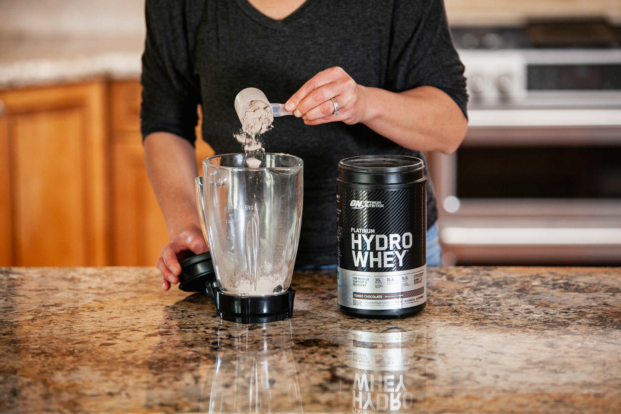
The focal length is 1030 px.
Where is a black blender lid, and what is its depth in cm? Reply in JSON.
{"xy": [196, 272], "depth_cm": 151.2}
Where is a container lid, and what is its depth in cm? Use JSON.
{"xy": [381, 169], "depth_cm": 136.6}
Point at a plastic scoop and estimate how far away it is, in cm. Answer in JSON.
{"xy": [257, 96], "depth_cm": 147.4}
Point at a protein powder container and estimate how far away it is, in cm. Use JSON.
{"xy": [381, 236], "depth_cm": 137.0}
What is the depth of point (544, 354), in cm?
128.2
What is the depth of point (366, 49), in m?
1.871
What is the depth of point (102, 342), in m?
1.339
